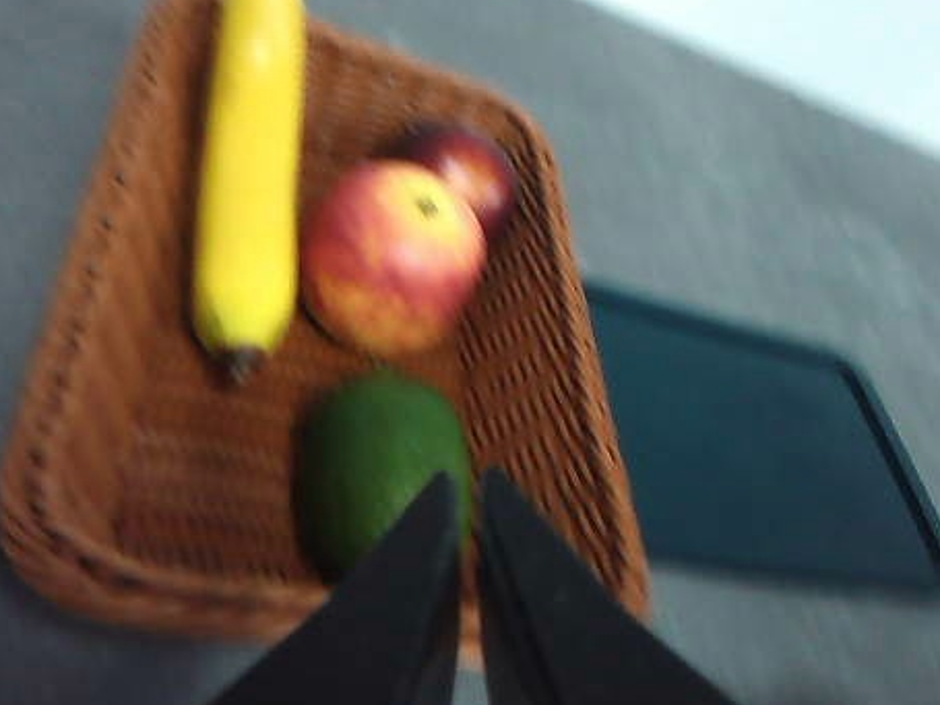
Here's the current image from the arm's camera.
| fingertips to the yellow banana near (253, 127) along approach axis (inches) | 10 |
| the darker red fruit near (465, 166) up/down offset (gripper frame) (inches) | 1 down |
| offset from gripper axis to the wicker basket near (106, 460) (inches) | 4 left, 3 down |
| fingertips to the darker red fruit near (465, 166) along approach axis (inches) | 11 |
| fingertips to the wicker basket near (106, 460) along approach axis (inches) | 6 |
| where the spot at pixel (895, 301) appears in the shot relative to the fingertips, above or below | above |
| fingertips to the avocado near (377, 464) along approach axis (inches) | 6 |
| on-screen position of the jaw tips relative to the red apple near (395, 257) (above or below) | below |
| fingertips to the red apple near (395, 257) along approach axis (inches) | 9 |
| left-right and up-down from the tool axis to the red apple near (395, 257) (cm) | 3 left, 5 down |
